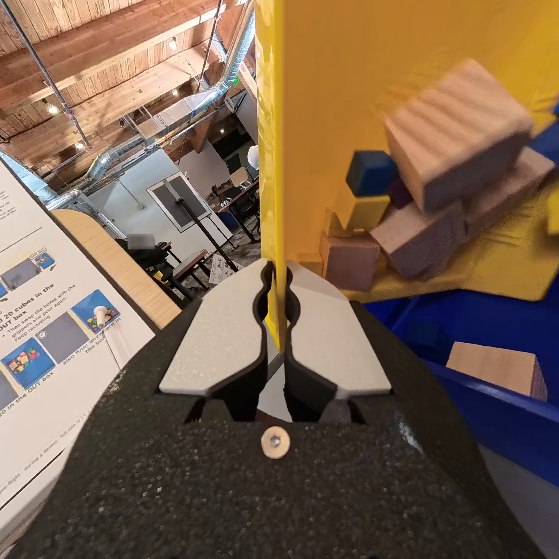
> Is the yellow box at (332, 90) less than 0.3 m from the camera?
Yep
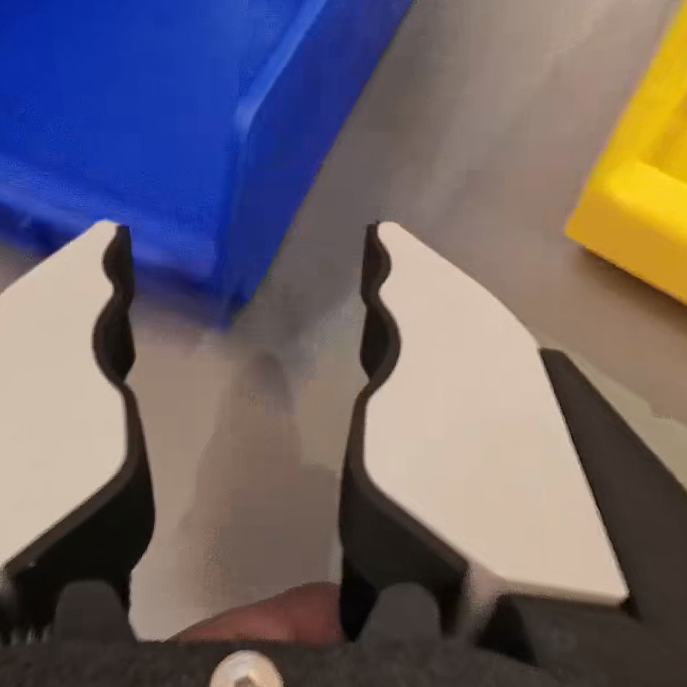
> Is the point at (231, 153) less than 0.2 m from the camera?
Yep
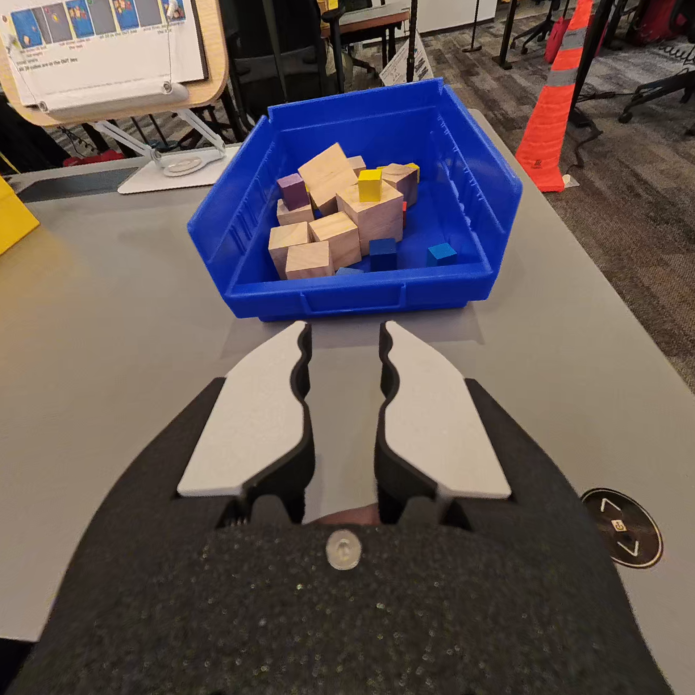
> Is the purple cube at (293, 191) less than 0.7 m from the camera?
Yep
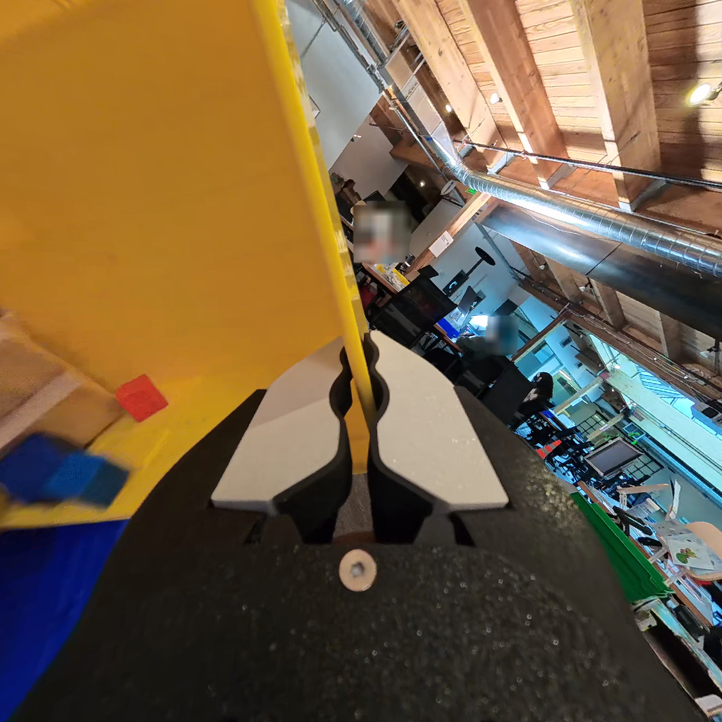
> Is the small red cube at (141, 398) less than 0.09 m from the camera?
Nope
